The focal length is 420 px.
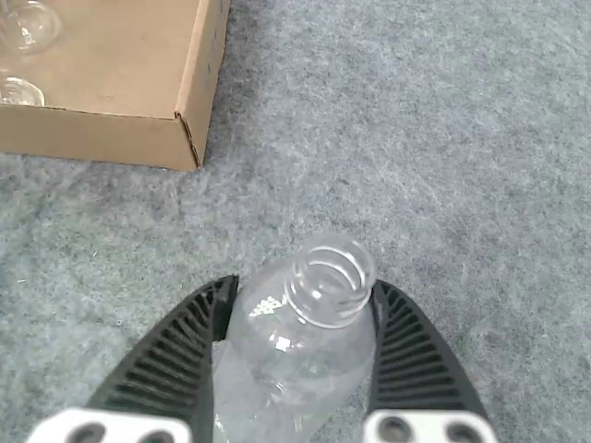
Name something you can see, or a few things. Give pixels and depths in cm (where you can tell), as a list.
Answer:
- brown cardboard box (92, 137): 19.4 cm
- uncapped clear plastic bottle (304, 337)

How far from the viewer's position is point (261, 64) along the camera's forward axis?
0.805 ft

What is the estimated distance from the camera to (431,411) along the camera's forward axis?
80 mm

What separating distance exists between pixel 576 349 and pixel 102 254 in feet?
0.776

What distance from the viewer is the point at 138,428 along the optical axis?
0.070 metres

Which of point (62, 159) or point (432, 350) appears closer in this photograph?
point (432, 350)

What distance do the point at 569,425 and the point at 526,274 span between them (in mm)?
72

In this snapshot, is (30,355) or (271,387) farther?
(30,355)

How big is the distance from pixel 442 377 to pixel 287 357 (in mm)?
54

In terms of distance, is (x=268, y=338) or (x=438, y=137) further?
(x=438, y=137)

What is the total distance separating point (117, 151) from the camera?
0.673 ft

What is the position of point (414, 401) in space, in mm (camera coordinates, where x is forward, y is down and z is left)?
(83, 36, -24)

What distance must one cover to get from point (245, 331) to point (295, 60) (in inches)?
6.91

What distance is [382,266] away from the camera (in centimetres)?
21.0

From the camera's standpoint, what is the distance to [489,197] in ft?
0.747

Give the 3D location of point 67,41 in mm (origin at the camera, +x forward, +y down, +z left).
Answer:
(242, -103, 129)

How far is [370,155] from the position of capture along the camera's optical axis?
0.757ft

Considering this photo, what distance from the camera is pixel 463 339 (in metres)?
0.202
